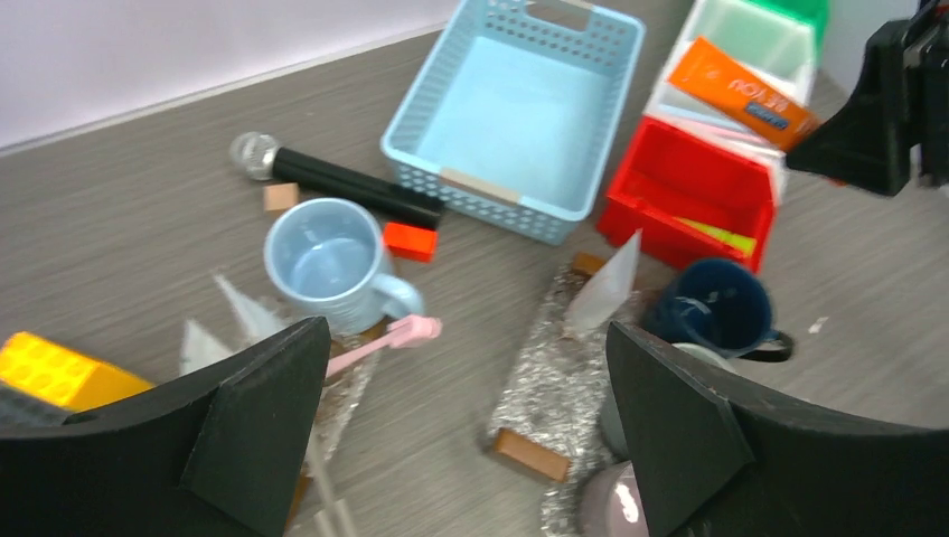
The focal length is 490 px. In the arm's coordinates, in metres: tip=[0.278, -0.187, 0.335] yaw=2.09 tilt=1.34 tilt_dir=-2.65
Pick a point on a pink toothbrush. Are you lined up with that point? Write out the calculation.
Pink toothbrush: pixel (381, 341)
Spot straight below the gripper: (439, 451)
Gap right in the image ≈ -0.043 m
Gap up in the image ≈ 0.051 m
Image right, in the arm's axes = (cos(yaw), sin(yaw)) = (cos(2.09), sin(2.09)) = (-0.496, 0.868)
Image up, in the arm's axes = (-sin(yaw), cos(yaw)) = (-0.868, -0.496)
Move = gap right * image right + gap up * image up = -0.043 * (-0.496, 0.868) + 0.051 * (-0.868, -0.496) = (-0.023, -0.063) m
Target = tip + move = (0.278, -0.187) + (-0.023, -0.063) = (0.255, -0.250) m
Distance to move = sqrt((-0.023)^2 + (-0.063)^2) = 0.067 m
Lined up (within 0.02 m)? 0.067 >= 0.02, so no
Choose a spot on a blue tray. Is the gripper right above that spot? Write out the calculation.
Blue tray: pixel (492, 192)
Spot straight below the gripper: (439, 451)
Gap right in the image ≈ 0.042 m
Gap up in the image ≈ 0.217 m
Image right, in the arm's axes = (cos(yaw), sin(yaw)) = (cos(2.09), sin(2.09)) = (-0.496, 0.868)
Image up, in the arm's axes = (-sin(yaw), cos(yaw)) = (-0.868, -0.496)
Move = gap right * image right + gap up * image up = 0.042 * (-0.496, 0.868) + 0.217 * (-0.868, -0.496) = (-0.209, -0.071) m
Target = tip + move = (0.278, -0.187) + (-0.209, -0.071) = (0.069, -0.258) m
Distance to move = sqrt((-0.209)^2 + (-0.071)^2) = 0.221 m
Lined up (within 0.02 m)? 0.221 >= 0.02, so no
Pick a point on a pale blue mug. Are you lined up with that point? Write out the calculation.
Pale blue mug: pixel (325, 257)
Spot straight below the gripper: (439, 451)
Gap right in the image ≈ -0.115 m
Gap up in the image ≈ 0.168 m
Image right, in the arm's axes = (cos(yaw), sin(yaw)) = (cos(2.09), sin(2.09)) = (-0.496, 0.868)
Image up, in the arm's axes = (-sin(yaw), cos(yaw)) = (-0.868, -0.496)
Move = gap right * image right + gap up * image up = -0.115 * (-0.496, 0.868) + 0.168 * (-0.868, -0.496) = (-0.089, -0.183) m
Target = tip + move = (0.278, -0.187) + (-0.089, -0.183) = (0.189, -0.370) m
Distance to move = sqrt((-0.089)^2 + (-0.183)^2) = 0.203 m
Lined up (within 0.02 m)? 0.203 >= 0.02, so no
